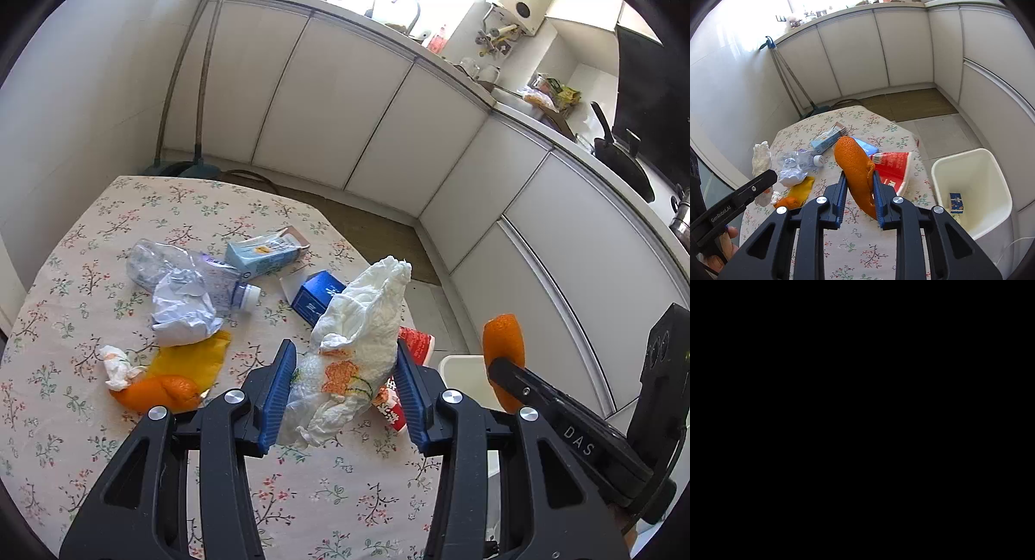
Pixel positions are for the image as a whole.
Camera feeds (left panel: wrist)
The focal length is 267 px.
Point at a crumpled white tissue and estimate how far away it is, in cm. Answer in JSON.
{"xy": [362, 327], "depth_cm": 10.5}
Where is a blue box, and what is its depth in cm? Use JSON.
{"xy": [317, 293], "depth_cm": 33.6}
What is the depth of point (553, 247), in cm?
58.8
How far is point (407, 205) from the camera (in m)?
1.179
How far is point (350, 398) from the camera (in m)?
0.099
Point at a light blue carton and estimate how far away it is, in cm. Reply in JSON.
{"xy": [263, 255], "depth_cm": 34.0}
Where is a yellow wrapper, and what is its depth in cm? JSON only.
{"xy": [194, 360], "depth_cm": 23.8}
